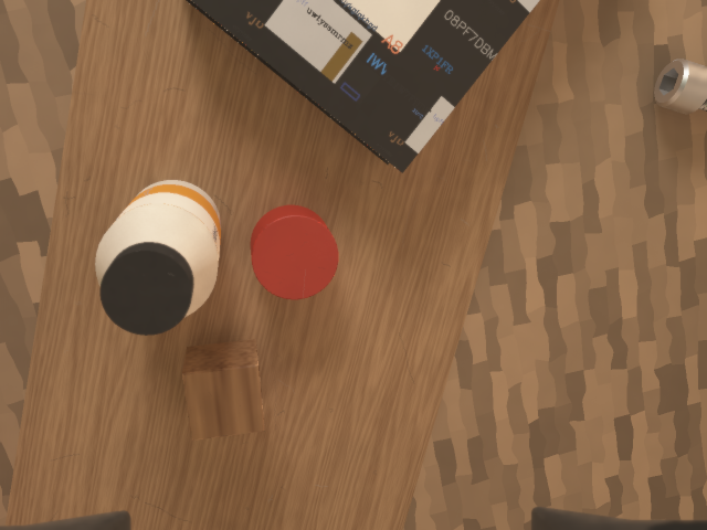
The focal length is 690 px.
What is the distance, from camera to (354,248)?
359 mm

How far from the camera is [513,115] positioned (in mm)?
355

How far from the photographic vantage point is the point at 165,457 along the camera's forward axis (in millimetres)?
372

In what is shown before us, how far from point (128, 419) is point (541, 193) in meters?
0.249

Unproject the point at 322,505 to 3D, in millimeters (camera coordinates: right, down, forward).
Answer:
(-18, 137, 395)

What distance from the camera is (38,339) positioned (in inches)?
13.55

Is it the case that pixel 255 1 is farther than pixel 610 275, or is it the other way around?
pixel 610 275

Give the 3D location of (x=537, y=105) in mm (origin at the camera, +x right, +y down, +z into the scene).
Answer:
(95, -82, 356)

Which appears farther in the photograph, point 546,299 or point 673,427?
point 673,427

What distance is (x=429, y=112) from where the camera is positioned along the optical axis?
31.4 cm

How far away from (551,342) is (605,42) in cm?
16.4

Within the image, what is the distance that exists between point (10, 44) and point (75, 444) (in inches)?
7.85

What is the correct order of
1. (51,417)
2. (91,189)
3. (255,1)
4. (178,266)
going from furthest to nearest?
(51,417) → (91,189) → (255,1) → (178,266)

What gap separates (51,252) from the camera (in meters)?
0.335

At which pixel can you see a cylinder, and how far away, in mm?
[293, 252], 325 mm

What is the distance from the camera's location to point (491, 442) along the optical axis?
15.89 inches

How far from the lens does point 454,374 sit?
1.274ft

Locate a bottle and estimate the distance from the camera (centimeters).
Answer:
(159, 257), 23.1 centimeters

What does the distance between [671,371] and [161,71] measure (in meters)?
0.330
